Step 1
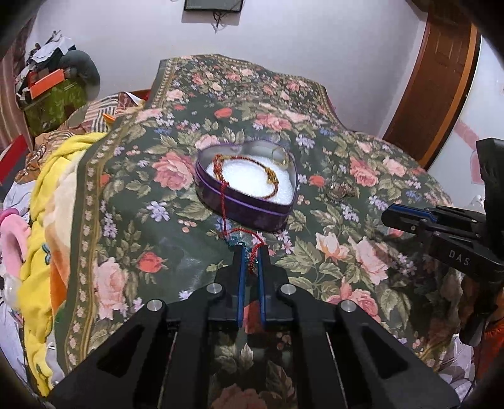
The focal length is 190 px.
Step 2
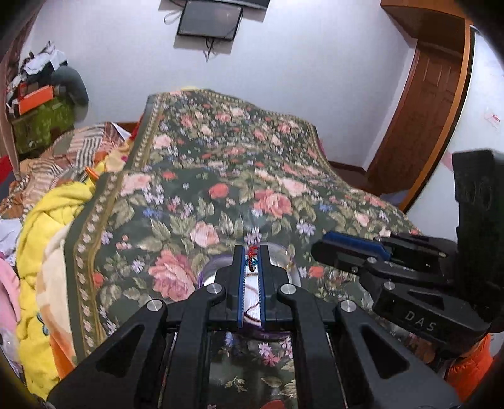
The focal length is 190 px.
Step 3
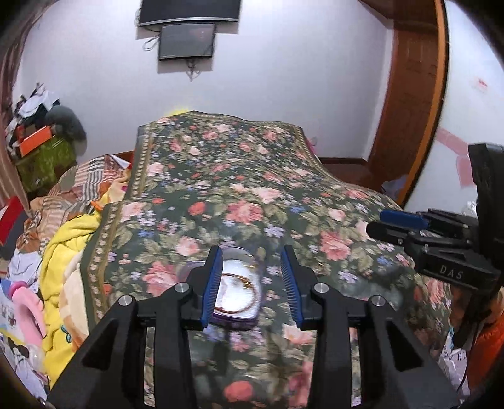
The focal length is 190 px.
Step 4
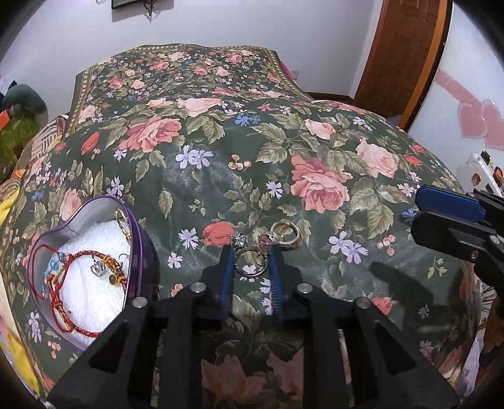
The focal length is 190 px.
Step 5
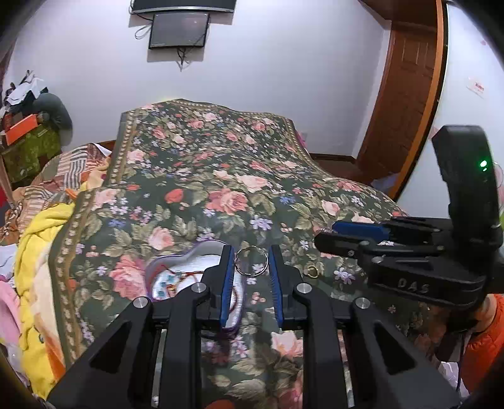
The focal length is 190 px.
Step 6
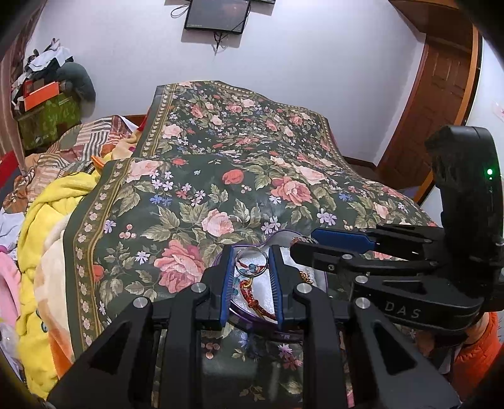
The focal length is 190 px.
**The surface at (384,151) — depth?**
186.8 cm

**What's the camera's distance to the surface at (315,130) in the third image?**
176.6 cm

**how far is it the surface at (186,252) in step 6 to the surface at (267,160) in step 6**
18.8 cm

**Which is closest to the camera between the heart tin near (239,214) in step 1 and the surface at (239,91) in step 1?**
The heart tin near (239,214) in step 1

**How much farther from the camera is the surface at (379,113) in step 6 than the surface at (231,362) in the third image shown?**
146.7 cm

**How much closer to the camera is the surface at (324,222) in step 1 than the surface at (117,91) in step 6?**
82.2 cm

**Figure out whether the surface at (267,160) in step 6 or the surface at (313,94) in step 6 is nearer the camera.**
The surface at (267,160) in step 6

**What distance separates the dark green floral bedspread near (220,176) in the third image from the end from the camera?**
14.1 cm

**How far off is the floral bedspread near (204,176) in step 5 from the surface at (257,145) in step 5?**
42.0 cm

